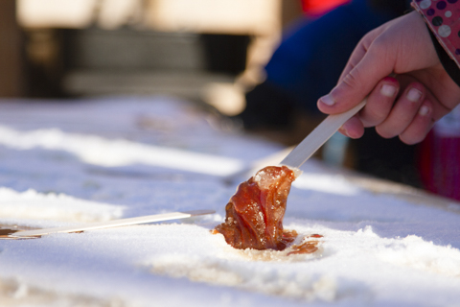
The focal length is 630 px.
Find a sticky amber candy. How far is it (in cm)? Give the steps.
Position in the image: (260, 211)
Opposite edges: (241, 248), (281, 166)
Apparent size = √((281 - 241)² + (248 - 166)²) = 91 px
Actual size ≈ 4.7 cm
Depth = focal length · actual size / apparent size = 630 · 4.7 / 91 = 32.5 cm
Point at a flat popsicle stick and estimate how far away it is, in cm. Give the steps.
Position in the image: (115, 224)
Opposite edges: (10, 235), (215, 212)
Apparent size = √((215 - 10)² + (235 - 212)²) = 206 px
Actual size ≈ 11.2 cm
Depth = focal length · actual size / apparent size = 630 · 11.2 / 206 = 34.3 cm
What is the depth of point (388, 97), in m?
0.367
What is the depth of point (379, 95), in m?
0.367
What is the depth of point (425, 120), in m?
0.391
